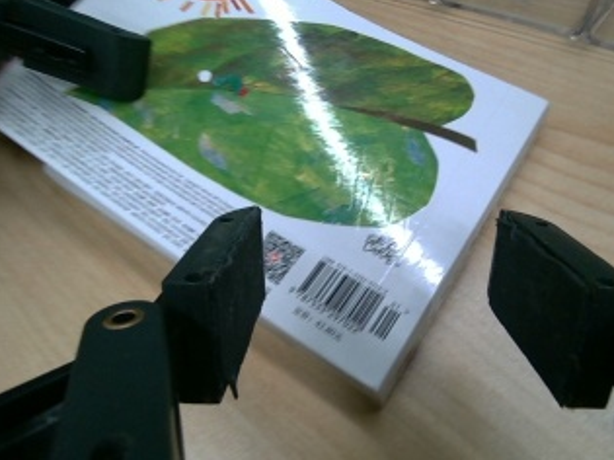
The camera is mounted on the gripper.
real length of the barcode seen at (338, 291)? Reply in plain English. Roughly 22 mm.
